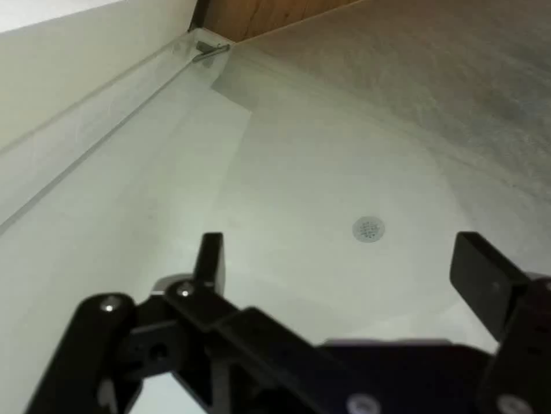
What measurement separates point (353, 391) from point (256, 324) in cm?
2.8

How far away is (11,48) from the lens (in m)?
0.394

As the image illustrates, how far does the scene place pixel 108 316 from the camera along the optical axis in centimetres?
10.1

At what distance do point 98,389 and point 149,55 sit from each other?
843 mm

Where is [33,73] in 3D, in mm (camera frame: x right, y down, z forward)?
(-259, -143, 449)

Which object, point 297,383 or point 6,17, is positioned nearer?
point 297,383

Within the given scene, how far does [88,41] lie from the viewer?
1.778 ft

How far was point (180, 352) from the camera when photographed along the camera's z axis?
0.115 meters

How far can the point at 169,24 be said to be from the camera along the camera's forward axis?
873mm

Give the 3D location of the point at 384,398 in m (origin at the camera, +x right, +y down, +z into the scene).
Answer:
(0.018, 0.032, 0.072)

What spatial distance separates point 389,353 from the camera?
3.81 inches

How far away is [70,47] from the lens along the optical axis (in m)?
0.505

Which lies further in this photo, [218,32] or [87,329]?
[218,32]

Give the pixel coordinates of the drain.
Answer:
[368, 228]

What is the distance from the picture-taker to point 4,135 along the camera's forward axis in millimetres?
444

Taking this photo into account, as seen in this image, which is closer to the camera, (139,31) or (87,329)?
(87,329)

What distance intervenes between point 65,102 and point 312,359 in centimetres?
57.2

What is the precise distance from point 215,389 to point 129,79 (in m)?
0.760
